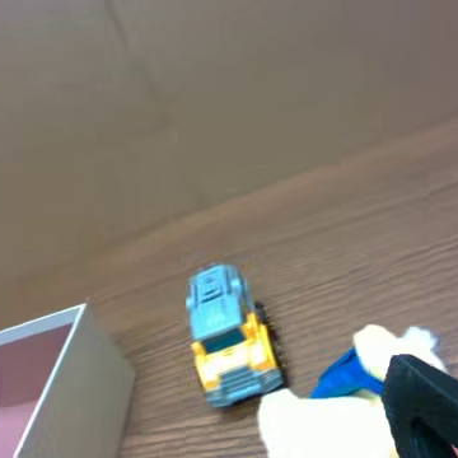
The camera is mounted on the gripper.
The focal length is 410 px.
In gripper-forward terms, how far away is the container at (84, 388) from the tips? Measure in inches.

approximately 6.2 in

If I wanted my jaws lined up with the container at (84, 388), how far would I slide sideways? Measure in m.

left by 0.074 m

